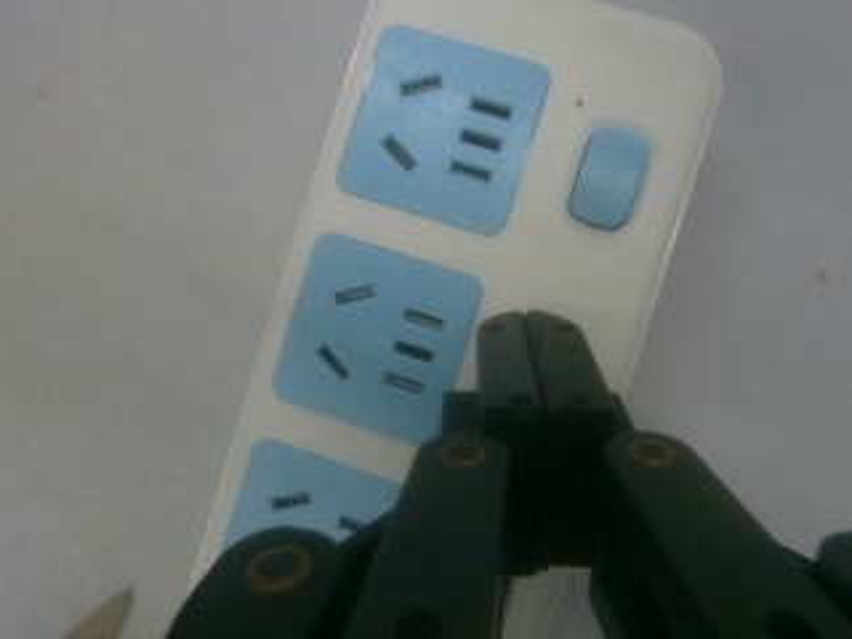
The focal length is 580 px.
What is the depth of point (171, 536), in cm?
14.8
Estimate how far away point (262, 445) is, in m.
0.113
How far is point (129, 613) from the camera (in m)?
0.149
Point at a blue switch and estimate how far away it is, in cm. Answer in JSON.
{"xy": [616, 153], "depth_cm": 10.1}
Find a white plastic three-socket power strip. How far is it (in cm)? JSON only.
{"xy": [509, 153], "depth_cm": 10.6}
